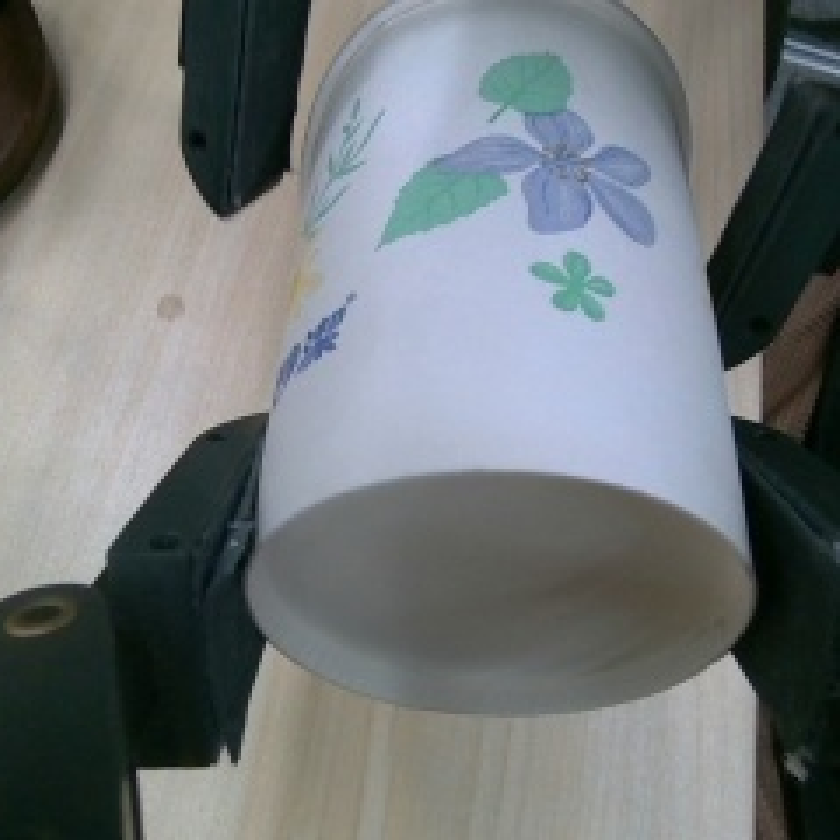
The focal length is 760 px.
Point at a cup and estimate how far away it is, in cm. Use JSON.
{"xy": [502, 568], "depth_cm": 6.8}
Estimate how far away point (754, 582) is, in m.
0.068
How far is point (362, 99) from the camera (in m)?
0.093
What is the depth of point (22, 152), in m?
0.175
